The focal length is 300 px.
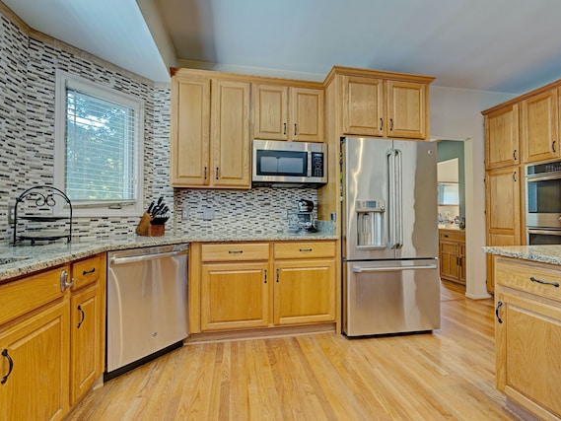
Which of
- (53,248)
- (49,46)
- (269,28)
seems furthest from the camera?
(269,28)

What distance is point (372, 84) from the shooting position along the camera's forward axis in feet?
8.88

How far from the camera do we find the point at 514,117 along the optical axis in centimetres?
331

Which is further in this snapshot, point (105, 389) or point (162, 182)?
point (162, 182)

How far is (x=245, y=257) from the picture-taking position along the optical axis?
2490 mm

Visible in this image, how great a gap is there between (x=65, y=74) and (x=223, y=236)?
5.48 feet

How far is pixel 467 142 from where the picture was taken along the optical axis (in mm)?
3742

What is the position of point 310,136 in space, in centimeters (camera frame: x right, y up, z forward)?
(29, 73, 292)

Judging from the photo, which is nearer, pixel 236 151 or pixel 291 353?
pixel 291 353

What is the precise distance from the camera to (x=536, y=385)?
137 centimetres

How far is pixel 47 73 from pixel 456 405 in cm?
336

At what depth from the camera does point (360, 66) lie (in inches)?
127

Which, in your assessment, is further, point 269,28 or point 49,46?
point 269,28

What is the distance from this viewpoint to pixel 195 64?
3.11 meters

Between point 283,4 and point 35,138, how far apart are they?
201 centimetres

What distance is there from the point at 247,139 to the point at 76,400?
2.22 meters

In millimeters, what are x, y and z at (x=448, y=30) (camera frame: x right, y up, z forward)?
(1440, 1548, 2540)

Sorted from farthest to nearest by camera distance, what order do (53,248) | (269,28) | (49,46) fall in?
1. (269,28)
2. (49,46)
3. (53,248)

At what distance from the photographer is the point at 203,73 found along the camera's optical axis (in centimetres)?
276

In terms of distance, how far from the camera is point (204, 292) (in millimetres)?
2443

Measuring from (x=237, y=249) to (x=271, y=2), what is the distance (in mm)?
1922

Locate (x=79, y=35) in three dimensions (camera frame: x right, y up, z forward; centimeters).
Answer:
(-139, 121, 207)

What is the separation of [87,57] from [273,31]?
151 cm
